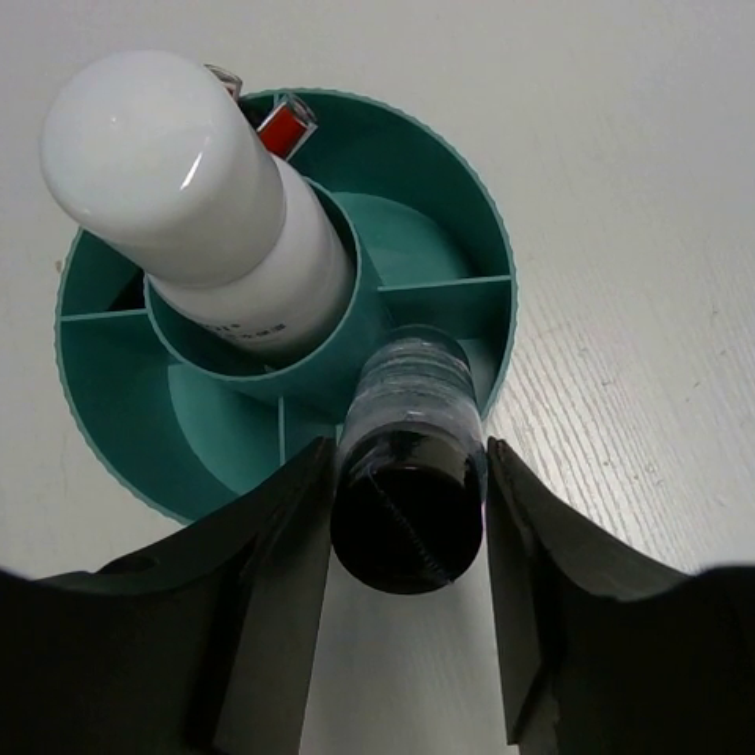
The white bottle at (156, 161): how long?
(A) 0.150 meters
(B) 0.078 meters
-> B
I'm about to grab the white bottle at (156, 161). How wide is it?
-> 0.033 meters.
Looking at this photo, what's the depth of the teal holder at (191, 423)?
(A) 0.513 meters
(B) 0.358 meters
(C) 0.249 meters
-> C
